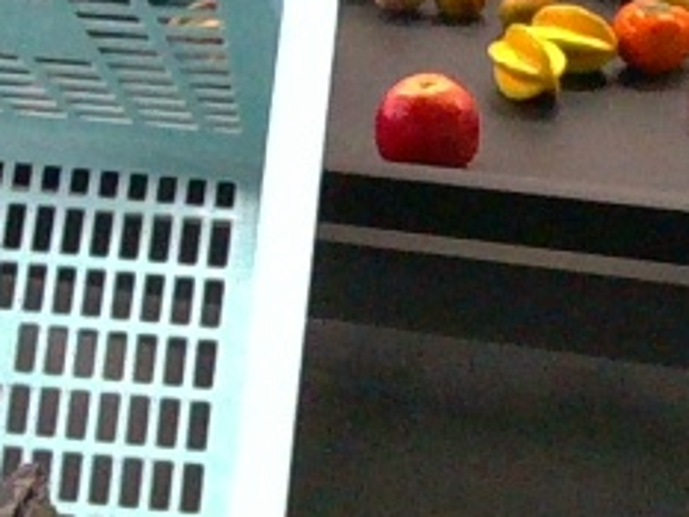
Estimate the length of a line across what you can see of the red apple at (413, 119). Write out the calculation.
Real span ≈ 9.5 cm
Endpoints: (377, 119), (477, 119)
Span in the image = 477 − 377 = 100 px
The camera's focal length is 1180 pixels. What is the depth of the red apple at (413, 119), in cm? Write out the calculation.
Depth = focal length × real span ÷ span in the image = 1180 × 9.5 ÷ 100 = 112.1 cm
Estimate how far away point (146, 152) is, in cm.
52.3
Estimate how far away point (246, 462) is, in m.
0.312
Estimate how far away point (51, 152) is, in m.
0.527
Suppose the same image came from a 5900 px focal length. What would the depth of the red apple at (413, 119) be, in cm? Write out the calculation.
Depth = focal length × real span ÷ span in the image = 5900 × 9.5 ÷ 100 = 560.5 cm
